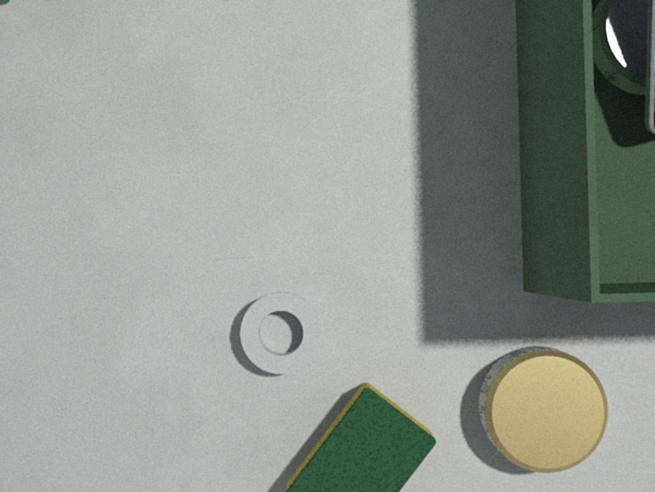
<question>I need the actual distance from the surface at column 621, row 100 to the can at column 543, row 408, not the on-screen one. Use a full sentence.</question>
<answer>As the crow flies, the surface at column 621, row 100 to the can at column 543, row 408 is 22.9 centimetres.</answer>
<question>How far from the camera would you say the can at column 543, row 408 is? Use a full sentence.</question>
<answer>The estimated depth of the can at column 543, row 408 from the camera is 62.2 centimetres.</answer>
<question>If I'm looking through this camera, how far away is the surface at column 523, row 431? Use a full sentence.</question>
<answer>The estimated depth of the surface at column 523, row 431 from the camera is 62.2 centimetres.</answer>
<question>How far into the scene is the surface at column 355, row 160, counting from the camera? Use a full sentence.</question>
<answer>The camera sees the surface at column 355, row 160 at a depth of 66.0 centimetres.</answer>
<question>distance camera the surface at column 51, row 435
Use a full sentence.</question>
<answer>The surface at column 51, row 435 has a depth from the camera of 65.7 centimetres.</answer>
